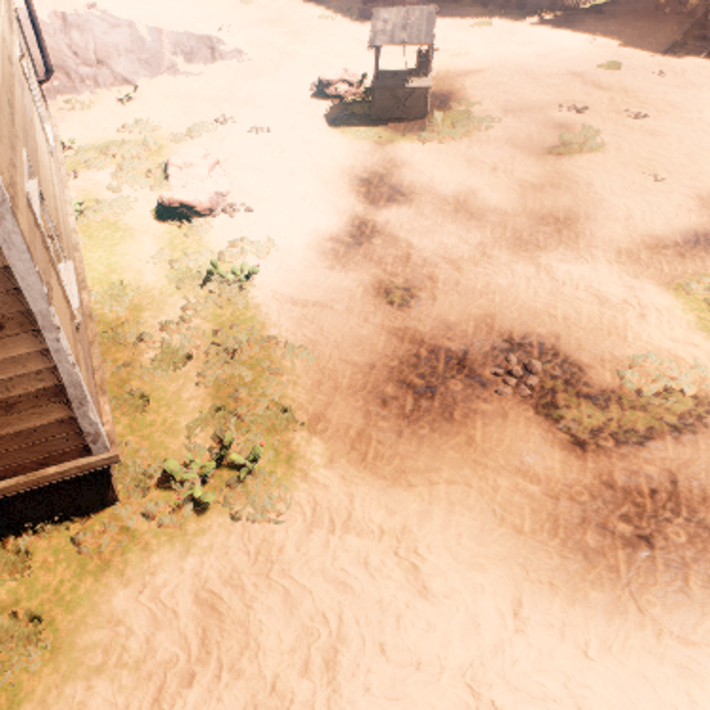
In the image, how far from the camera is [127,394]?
8.34 m

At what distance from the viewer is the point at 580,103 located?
16.8 metres

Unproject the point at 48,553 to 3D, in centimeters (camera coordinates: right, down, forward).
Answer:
(-351, 228, 635)

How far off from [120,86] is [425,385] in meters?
16.5

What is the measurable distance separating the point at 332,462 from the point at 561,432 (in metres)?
2.91

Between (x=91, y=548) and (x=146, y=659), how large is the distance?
1.58 m

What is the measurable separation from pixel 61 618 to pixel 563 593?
5.15 m

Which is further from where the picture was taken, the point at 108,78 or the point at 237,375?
the point at 108,78

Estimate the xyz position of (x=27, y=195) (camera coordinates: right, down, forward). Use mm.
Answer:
(-3204, -1531, 5732)

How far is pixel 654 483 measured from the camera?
24.0 feet

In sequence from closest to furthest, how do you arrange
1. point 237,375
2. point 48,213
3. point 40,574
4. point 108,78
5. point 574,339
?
point 40,574
point 48,213
point 237,375
point 574,339
point 108,78

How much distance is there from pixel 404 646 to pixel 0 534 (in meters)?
4.69

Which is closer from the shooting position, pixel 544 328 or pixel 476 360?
pixel 476 360

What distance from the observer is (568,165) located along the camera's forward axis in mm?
13911

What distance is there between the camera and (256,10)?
2441 centimetres

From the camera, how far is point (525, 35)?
22.4 metres

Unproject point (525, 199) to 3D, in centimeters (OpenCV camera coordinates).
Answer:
(326, -297, 1290)

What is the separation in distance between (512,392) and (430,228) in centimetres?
473

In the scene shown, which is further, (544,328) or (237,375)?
(544,328)

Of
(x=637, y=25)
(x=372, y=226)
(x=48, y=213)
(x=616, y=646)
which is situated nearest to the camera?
(x=616, y=646)

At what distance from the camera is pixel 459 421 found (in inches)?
318

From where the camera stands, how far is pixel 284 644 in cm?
562

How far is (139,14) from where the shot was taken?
68.3 feet
